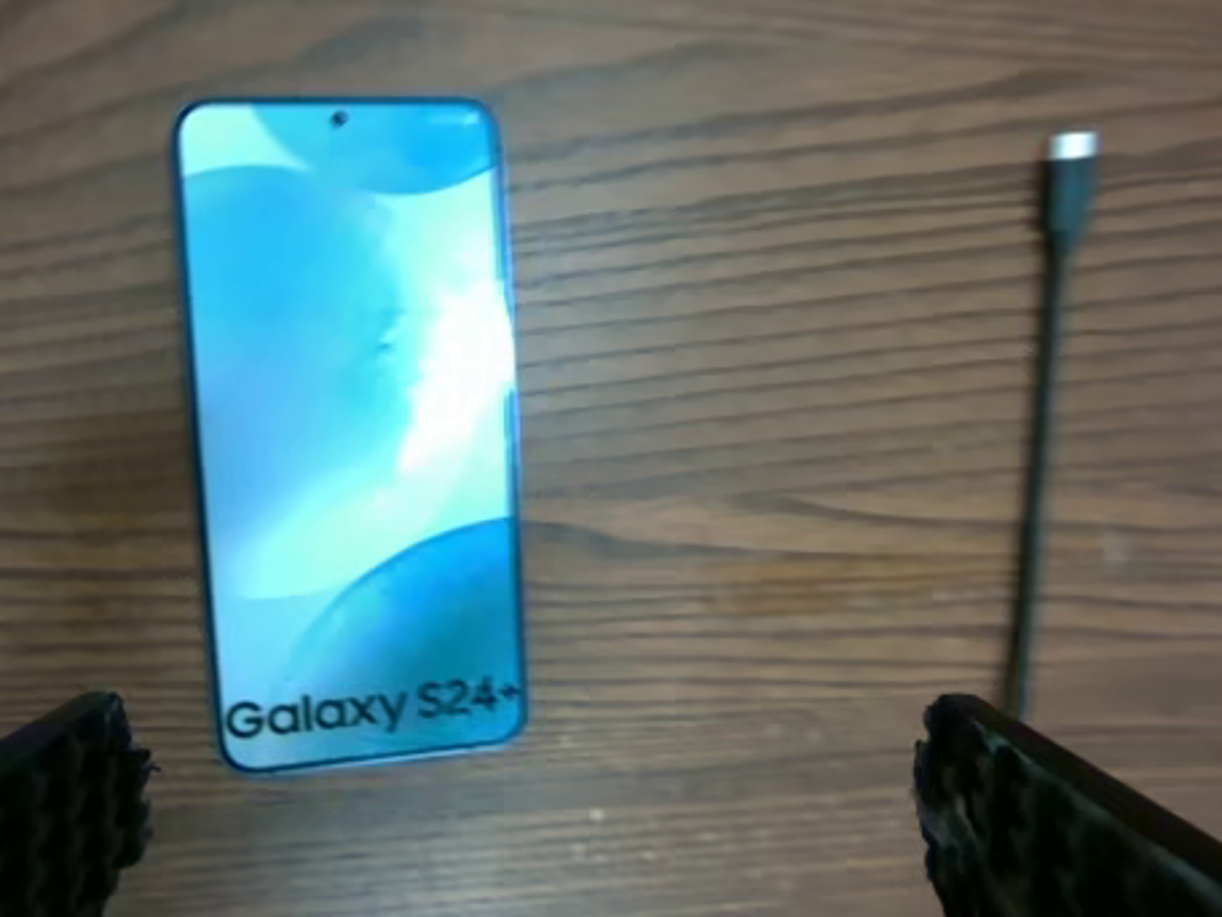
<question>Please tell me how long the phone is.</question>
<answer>roughly 6.2in</answer>
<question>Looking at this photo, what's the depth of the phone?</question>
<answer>roughly 8.1in</answer>
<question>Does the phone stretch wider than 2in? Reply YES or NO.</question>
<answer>YES</answer>
